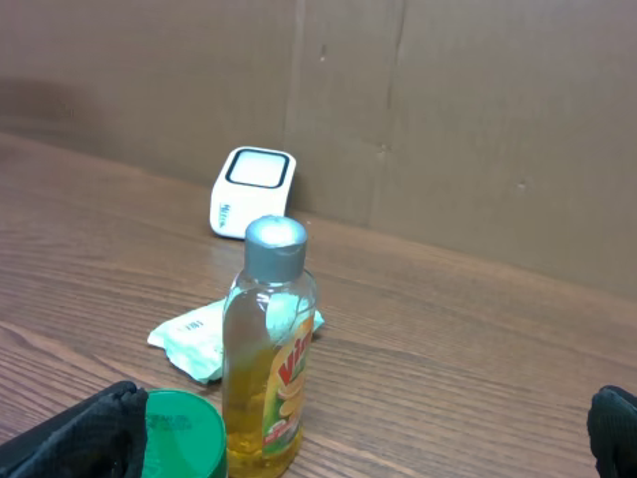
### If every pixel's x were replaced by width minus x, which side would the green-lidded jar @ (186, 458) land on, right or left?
right

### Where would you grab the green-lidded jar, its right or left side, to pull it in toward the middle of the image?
right

